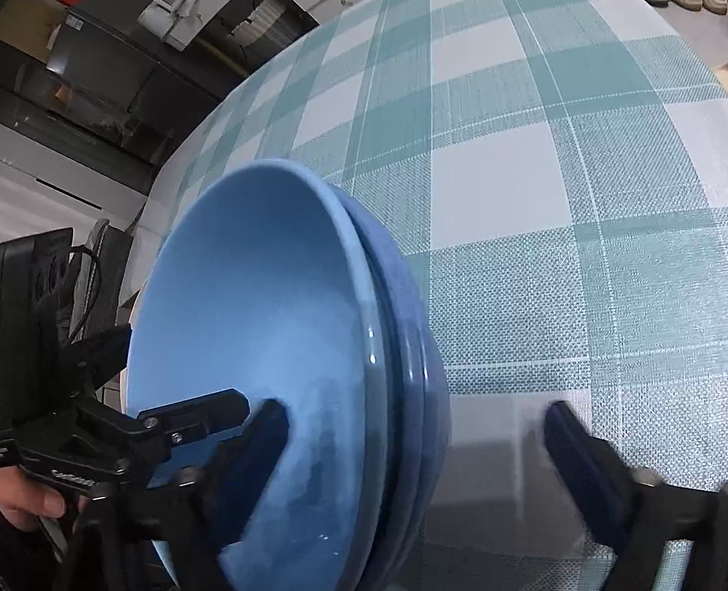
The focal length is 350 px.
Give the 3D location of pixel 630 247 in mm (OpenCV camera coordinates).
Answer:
(119, -24, 123)

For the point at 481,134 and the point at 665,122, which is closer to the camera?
the point at 665,122

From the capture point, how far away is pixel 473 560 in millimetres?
123

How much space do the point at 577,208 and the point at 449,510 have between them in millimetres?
160

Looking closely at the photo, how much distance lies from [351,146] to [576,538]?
0.965ft

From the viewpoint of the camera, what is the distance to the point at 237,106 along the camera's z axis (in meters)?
0.52

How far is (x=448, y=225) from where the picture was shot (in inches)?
7.39

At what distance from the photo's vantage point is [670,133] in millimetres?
117

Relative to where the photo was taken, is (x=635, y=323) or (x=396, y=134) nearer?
(x=635, y=323)

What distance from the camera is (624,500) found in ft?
0.16

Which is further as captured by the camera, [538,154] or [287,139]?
[287,139]

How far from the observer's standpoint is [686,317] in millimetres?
99

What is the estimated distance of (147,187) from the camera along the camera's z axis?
2.49 meters

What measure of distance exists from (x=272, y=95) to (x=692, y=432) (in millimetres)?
555

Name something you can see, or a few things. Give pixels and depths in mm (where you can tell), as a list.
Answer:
- table [570,144]: 154 mm
- dark cabinet [86,83]

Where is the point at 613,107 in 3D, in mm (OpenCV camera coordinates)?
(138, -113, 142)

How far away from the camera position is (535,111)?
0.17 m

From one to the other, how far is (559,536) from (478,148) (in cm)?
21.1
